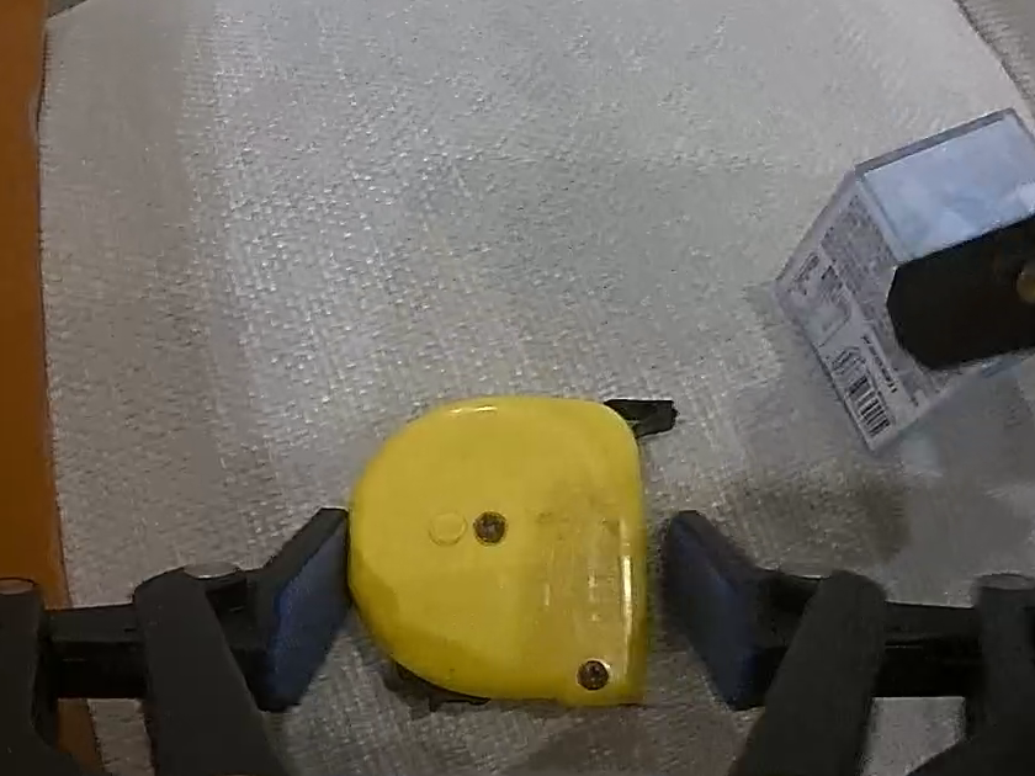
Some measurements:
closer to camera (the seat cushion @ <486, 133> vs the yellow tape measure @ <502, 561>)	The yellow tape measure.
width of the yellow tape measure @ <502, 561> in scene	4 cm.
